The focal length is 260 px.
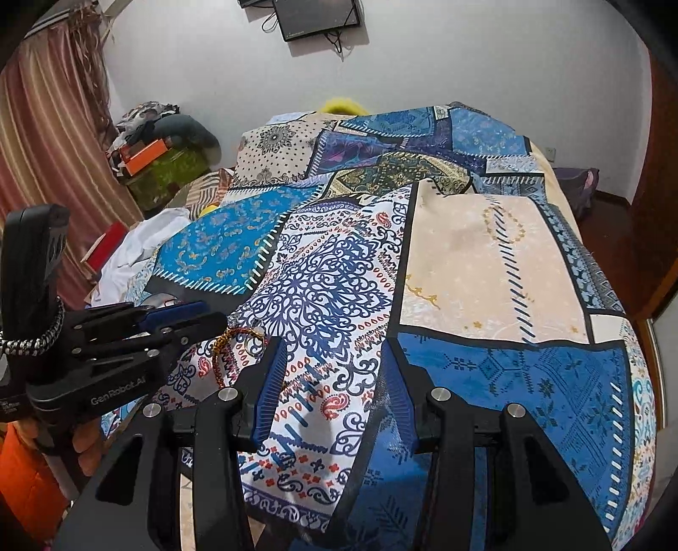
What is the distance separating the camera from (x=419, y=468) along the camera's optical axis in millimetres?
99

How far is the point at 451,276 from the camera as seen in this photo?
0.657 ft

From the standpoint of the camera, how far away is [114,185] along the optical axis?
124.9cm

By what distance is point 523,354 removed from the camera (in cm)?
13.6

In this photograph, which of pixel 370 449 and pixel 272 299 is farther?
pixel 272 299

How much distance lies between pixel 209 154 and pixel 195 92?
492mm

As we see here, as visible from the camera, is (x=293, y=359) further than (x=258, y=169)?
No

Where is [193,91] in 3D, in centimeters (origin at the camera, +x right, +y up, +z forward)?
(-90.2, 124.2, 120.9)

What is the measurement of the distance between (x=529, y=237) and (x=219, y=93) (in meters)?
1.754

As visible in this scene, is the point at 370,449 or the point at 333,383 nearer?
the point at 370,449

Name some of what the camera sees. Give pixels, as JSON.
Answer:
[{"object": "wall screen", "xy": [318, 16]}, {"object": "bracelet", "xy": [237, 343]}, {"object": "curtain", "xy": [46, 148]}]

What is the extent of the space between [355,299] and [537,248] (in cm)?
19.5

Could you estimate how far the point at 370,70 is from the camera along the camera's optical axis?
3.301ft

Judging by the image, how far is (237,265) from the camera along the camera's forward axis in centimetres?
30.8

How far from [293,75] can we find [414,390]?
61.34 inches

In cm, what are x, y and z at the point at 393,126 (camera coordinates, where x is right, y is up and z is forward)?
(17.4, 42.2, 61.7)

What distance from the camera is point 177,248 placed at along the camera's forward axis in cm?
35.0

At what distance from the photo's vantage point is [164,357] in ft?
0.363
